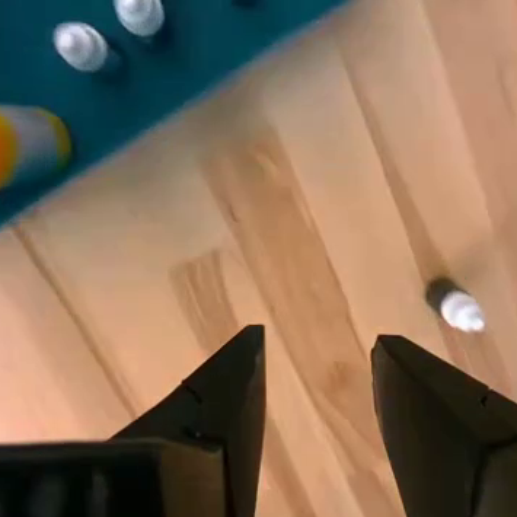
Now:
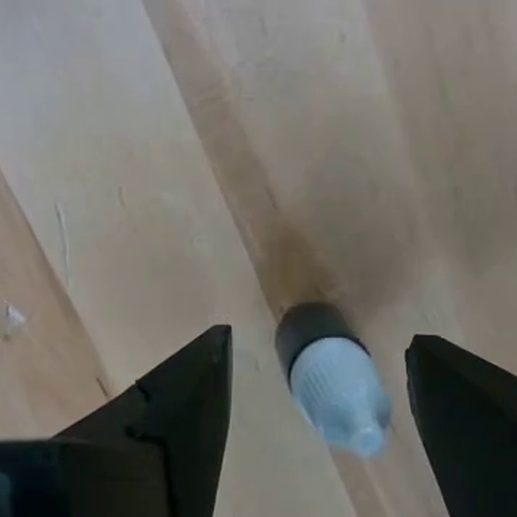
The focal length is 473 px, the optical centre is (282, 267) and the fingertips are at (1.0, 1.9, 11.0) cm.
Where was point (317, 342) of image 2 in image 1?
[450, 293]
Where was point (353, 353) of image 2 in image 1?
[464, 296]
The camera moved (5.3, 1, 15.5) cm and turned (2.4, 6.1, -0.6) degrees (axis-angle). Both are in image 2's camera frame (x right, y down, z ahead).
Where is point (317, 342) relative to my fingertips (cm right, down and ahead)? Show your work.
In image 1: (450, 293)
Lens distortion: small
Corrected for the turn = (450, 293) rotated by (-2.4, -6.1, 0.6) degrees = (395, 313)
Shift in x = 395 - 317 = 78 px
Pixels from centre = 395 - 282 = 113 px
Depth = (focal length * move right - pixels from centre * move ahead) / shift = (473 * 5.3 - 113 * 15.5) / 78 = (2506.9 - 1751.5) / 78 = 755.4 / 78 = 9.7 cm
Right of the camera = (x - centre x) * depth / focal length = (317 - 282) * 9.7 / 473 = 0.7 cm
Down from the camera = (y - centre y) * depth / focal length = (342 - 267) * 9.7 / 473 = 1.5 cm
Offset = (right, down, depth) - fingertips = (0.7, 1.5, 9.7) - (1.0, 1.9, 11.0) = (-0.3, -0.4, -1.3) cm
Would the fingertips close on that exact spot? yes
